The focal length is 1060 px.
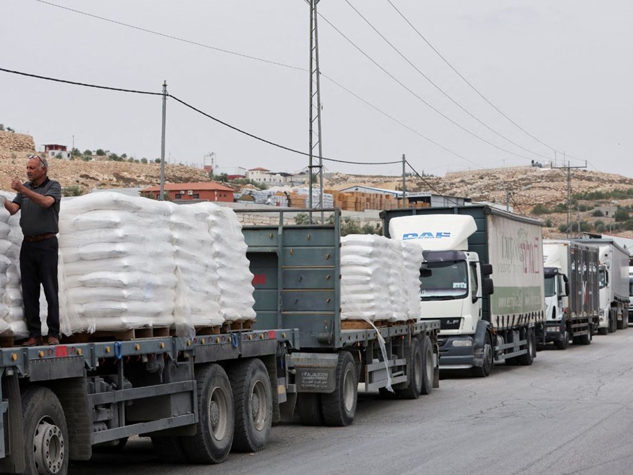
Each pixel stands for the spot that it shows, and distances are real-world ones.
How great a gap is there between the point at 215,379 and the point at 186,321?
112 centimetres

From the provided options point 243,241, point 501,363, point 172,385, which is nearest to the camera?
point 172,385

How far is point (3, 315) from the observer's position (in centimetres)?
828

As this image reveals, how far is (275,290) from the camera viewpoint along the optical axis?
48.8ft

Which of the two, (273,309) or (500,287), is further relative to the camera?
(500,287)

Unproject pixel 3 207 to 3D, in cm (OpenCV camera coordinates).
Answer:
(-252, -24, 849)

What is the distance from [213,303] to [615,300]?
37.0 meters

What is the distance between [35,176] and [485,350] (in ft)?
51.0

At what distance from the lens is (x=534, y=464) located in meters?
10.8

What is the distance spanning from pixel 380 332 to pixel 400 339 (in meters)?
1.60

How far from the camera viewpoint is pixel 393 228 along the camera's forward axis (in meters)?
22.9

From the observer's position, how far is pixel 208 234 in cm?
1130

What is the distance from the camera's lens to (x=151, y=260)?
32.4ft

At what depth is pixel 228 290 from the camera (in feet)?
38.5

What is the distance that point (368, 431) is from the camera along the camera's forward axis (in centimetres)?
1414

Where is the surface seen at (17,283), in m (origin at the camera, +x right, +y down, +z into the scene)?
(-2.45, 0.37, 8.61)

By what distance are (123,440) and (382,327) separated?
6050mm

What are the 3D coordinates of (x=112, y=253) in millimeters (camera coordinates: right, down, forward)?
(-1794, 144, 9292)

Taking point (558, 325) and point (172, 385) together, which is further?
point (558, 325)

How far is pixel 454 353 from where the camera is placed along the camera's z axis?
73.7 ft

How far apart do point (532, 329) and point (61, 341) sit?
20.4 metres

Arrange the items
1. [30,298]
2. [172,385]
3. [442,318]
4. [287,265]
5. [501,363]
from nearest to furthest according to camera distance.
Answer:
1. [30,298]
2. [172,385]
3. [287,265]
4. [442,318]
5. [501,363]

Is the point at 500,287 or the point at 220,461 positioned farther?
the point at 500,287
